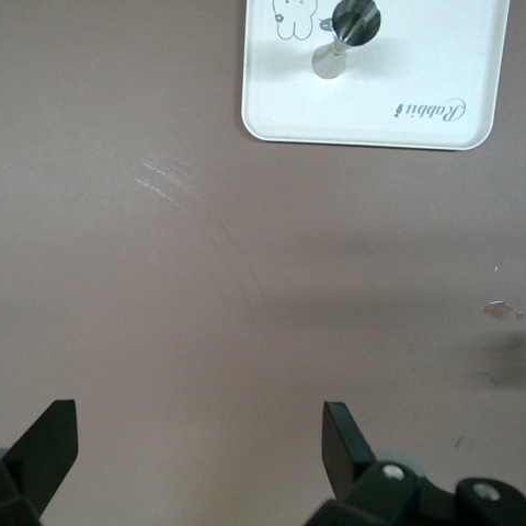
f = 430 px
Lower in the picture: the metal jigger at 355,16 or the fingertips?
the fingertips
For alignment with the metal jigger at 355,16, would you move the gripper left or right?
right
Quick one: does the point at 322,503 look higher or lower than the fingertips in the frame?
lower
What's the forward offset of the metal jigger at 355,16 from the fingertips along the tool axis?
26.4 cm
